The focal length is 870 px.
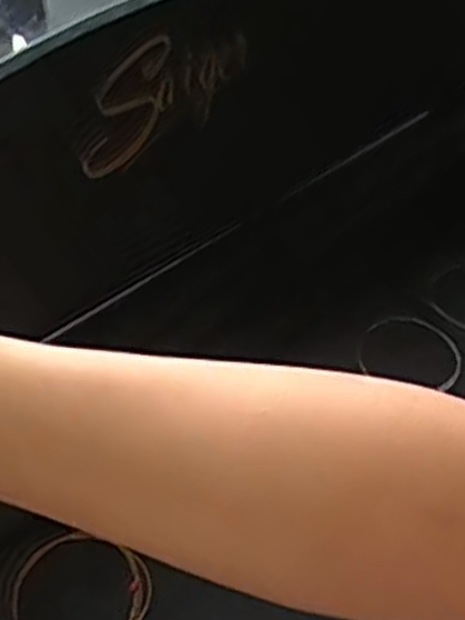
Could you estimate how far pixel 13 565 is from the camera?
44.1 cm

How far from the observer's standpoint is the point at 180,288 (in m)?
0.721

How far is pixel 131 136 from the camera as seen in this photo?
1.560 ft

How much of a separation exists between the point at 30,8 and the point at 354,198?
986 millimetres

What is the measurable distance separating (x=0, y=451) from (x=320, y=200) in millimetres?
382

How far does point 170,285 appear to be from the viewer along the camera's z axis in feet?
2.374

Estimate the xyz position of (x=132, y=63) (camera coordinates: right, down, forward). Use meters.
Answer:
(-0.052, -0.130, 0.468)

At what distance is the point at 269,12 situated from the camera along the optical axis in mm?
609

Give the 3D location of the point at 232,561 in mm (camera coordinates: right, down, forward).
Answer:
(0, 91, 316)

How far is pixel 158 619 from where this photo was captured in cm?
44.0

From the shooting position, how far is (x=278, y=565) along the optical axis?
310mm

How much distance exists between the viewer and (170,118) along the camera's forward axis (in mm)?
493

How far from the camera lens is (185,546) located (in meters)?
0.318

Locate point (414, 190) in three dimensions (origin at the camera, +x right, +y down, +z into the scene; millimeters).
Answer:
(132, -86, 621)
